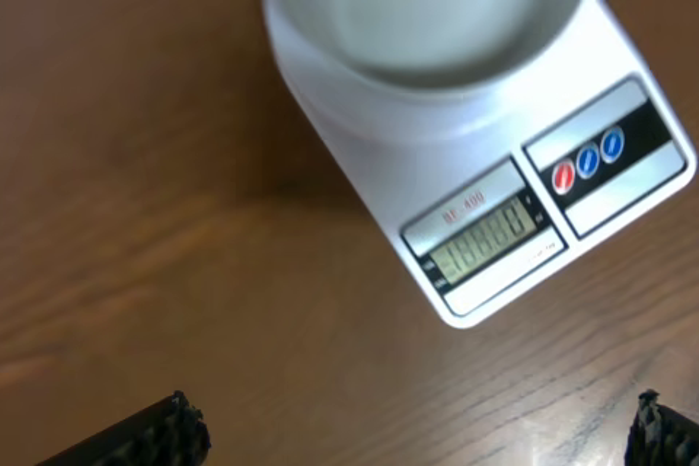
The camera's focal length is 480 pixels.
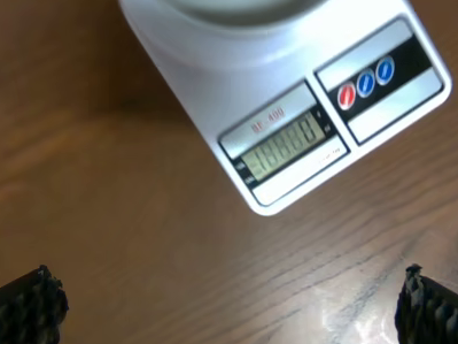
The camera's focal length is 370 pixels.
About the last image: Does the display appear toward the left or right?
right
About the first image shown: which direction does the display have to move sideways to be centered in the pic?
left
